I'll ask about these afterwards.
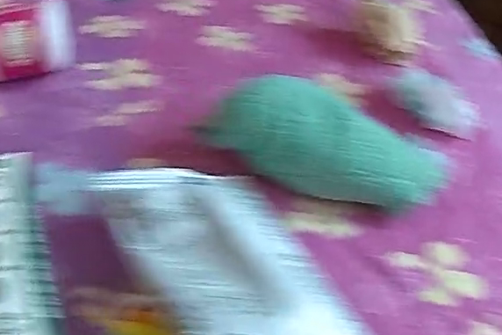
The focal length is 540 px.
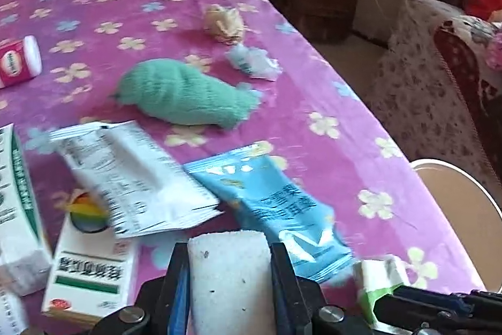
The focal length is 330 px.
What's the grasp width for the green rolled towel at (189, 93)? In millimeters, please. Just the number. 56
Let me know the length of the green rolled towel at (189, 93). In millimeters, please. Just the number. 121
